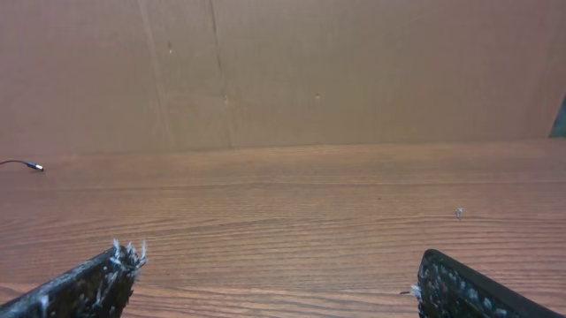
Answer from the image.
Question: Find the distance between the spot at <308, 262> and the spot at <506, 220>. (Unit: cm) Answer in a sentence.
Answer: The real-world distance between the spot at <308, 262> and the spot at <506, 220> is approximately 26.6 centimeters.

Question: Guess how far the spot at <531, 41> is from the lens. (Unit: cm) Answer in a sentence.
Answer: The distance between the lens and the spot at <531, 41> is 50.9 centimeters.

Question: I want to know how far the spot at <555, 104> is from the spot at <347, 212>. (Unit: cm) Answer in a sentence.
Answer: The distance from the spot at <555, 104> to the spot at <347, 212> is 49.5 centimeters.

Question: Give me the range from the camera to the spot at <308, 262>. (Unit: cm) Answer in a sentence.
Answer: The image puts the spot at <308, 262> at a depth of 33.1 centimeters.

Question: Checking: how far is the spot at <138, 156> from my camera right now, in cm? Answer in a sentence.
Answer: The camera sees the spot at <138, 156> at a depth of 65.3 centimeters.

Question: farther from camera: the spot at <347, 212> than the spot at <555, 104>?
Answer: no

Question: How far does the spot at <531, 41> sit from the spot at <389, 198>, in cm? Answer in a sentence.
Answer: The Euclidean distance from the spot at <389, 198> to the spot at <531, 41> measures 40.0 centimeters.

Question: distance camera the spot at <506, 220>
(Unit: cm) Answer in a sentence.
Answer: The spot at <506, 220> appears at a camera distance of 36.8 centimeters.

